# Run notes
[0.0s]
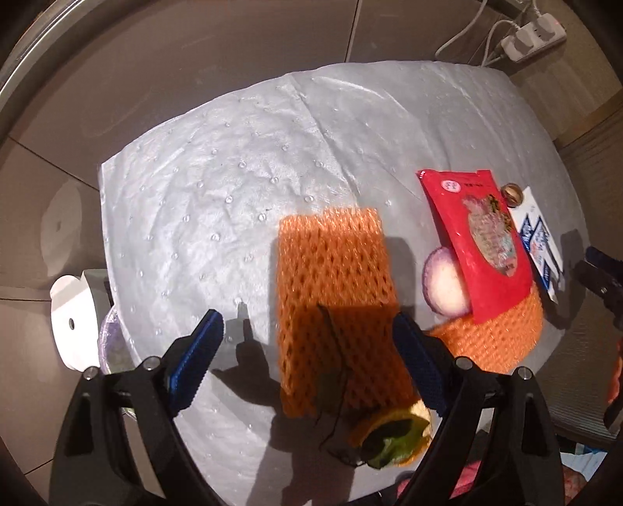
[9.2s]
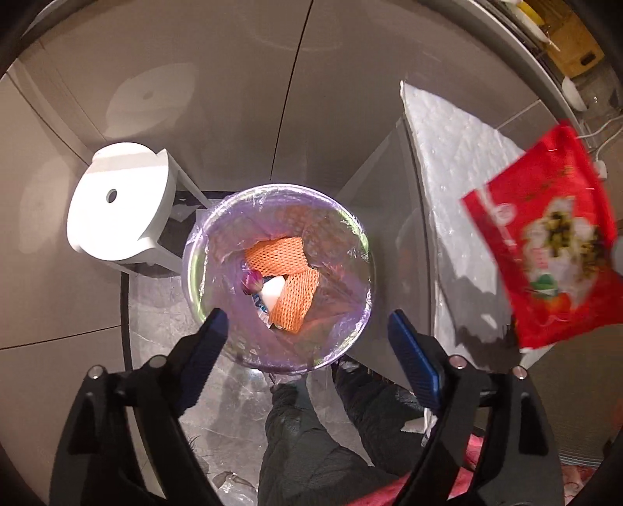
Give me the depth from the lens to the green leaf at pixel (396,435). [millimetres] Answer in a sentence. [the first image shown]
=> It's 120 mm away.
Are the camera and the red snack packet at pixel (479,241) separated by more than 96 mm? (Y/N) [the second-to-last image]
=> Y
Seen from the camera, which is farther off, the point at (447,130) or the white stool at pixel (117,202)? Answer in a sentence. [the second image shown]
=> The farther one is the white stool at pixel (117,202).
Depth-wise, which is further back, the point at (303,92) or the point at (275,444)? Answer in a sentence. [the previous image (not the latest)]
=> It's the point at (303,92).
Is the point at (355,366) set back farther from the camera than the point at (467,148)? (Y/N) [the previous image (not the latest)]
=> N
